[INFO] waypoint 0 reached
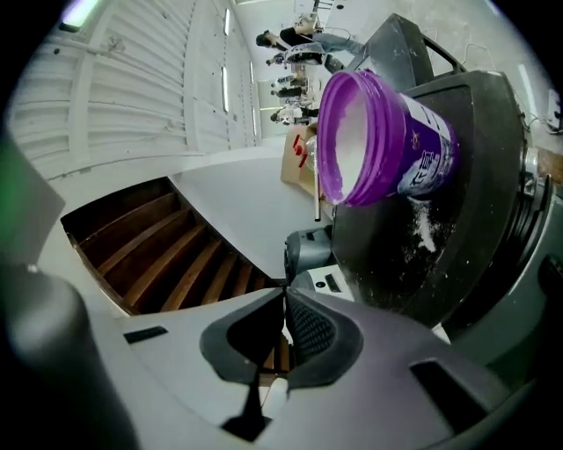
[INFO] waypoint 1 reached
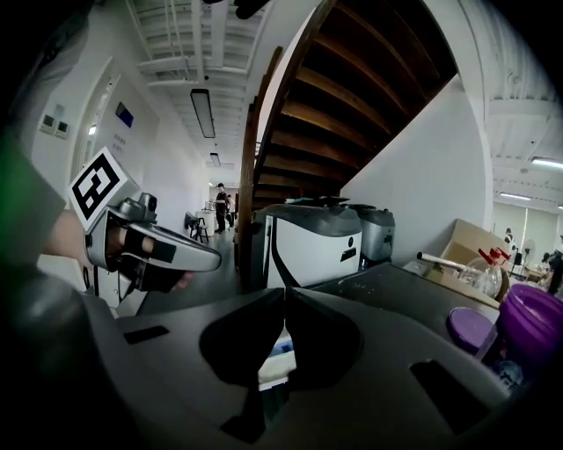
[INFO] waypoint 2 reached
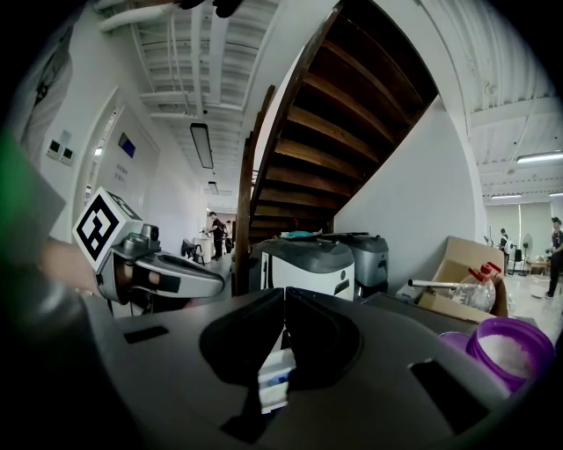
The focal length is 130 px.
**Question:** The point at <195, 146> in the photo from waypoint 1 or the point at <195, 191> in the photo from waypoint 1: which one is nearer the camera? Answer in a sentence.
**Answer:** The point at <195, 146> in the photo from waypoint 1 is the nearer one.

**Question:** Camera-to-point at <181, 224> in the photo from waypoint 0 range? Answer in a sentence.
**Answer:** That's 1.22 m.

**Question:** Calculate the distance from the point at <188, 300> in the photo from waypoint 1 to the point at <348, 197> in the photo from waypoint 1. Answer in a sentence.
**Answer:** They're about 2.38 m apart.

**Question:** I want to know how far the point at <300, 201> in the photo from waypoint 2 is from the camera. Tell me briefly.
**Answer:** About 1.57 m.

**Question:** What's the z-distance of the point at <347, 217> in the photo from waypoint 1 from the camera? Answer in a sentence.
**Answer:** Its depth is about 0.60 m.

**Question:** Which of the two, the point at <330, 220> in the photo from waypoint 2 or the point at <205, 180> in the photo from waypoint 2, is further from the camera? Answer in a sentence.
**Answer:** The point at <205, 180> in the photo from waypoint 2 sits farther back.

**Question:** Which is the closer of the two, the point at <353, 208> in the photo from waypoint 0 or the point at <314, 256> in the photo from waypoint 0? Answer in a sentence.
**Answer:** The nearer one is the point at <353, 208> in the photo from waypoint 0.

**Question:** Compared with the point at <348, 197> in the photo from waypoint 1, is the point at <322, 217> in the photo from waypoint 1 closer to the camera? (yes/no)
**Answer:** yes

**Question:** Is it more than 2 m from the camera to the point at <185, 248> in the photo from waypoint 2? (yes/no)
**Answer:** yes

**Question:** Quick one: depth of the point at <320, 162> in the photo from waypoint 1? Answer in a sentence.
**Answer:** It's 1.46 m away.

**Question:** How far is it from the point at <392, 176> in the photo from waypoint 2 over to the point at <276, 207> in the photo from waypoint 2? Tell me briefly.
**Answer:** 1.41 m

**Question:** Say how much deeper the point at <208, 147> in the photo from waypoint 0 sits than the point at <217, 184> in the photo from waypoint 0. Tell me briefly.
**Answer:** 0.85 m farther.

